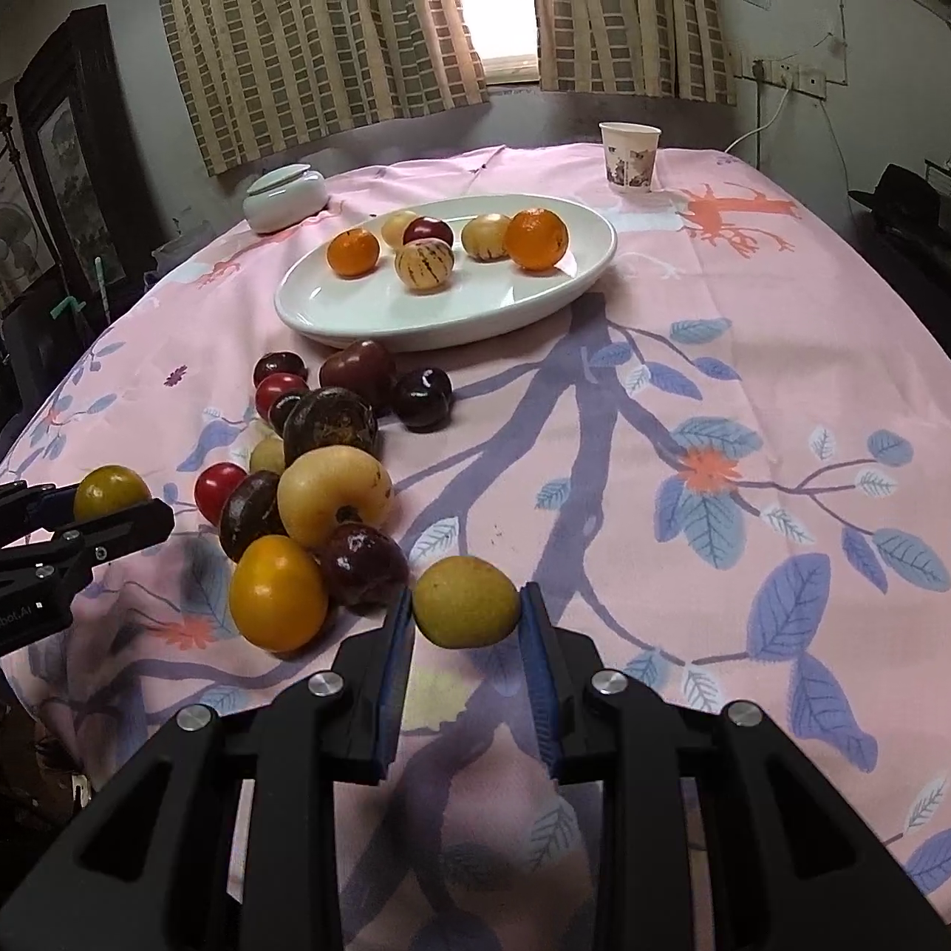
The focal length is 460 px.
| the small yellow fruit real width (m) | 0.027 |
| the small yellow fruit z distance from camera (m) | 0.107 |
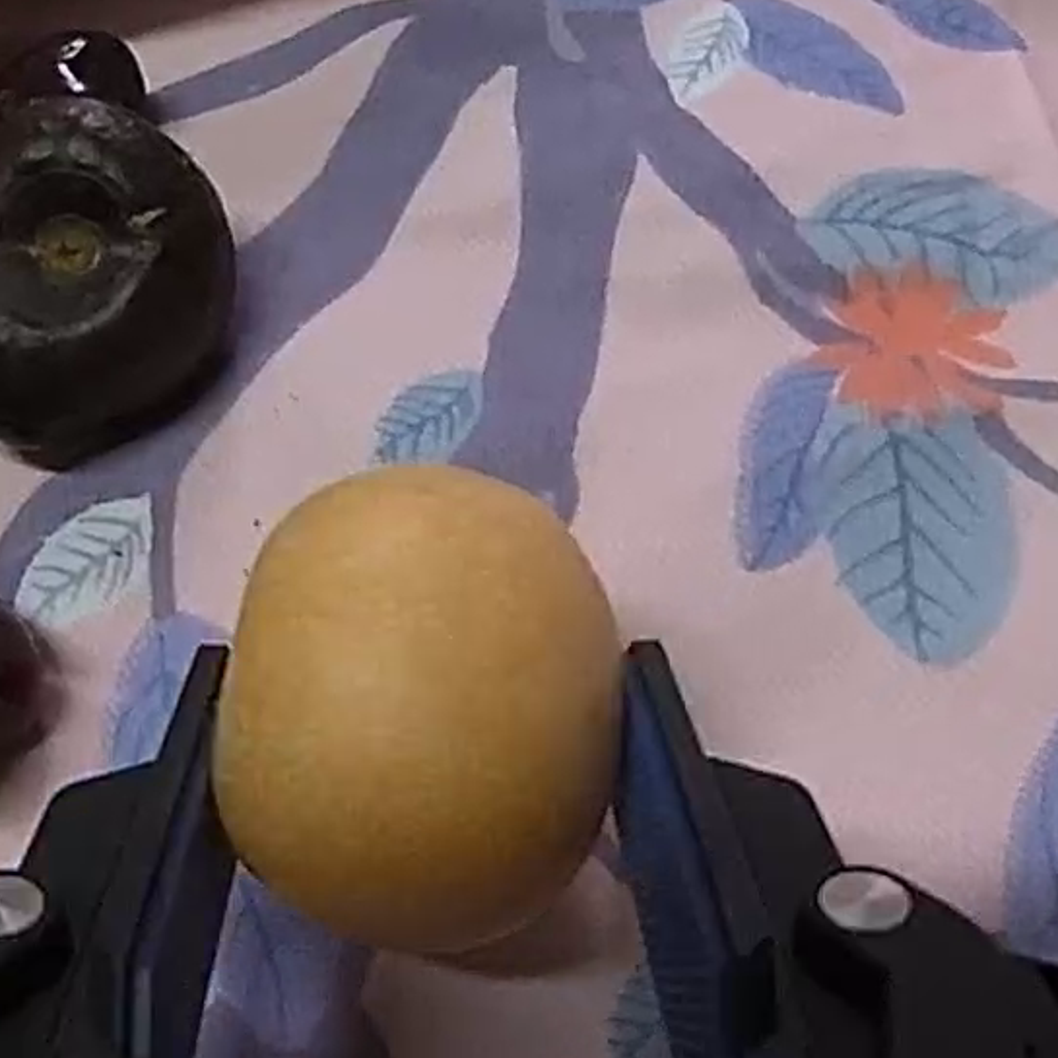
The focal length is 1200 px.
| the tan pear real width (m) | 0.034 |
| the tan pear z distance from camera (m) | 0.092 |
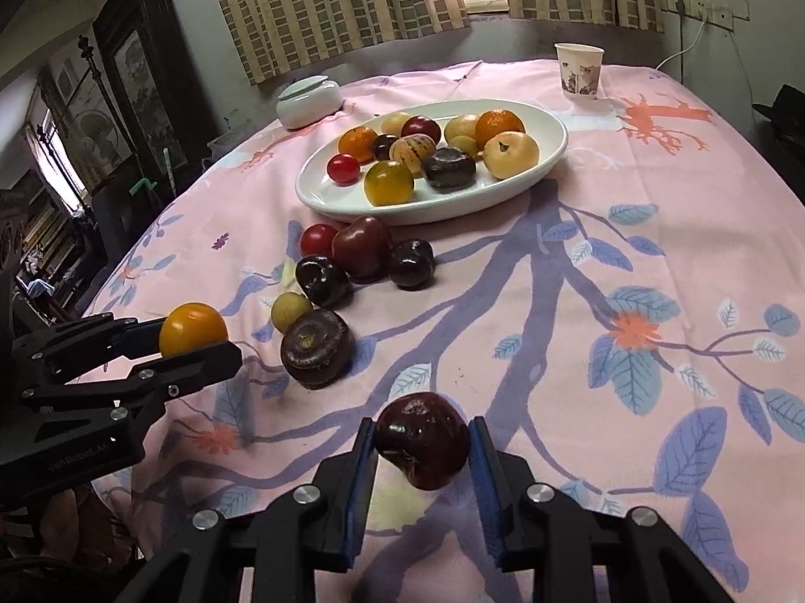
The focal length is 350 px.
| the cherry real width (m) | 0.031 |
| the cherry z distance from camera (m) | 0.102 |
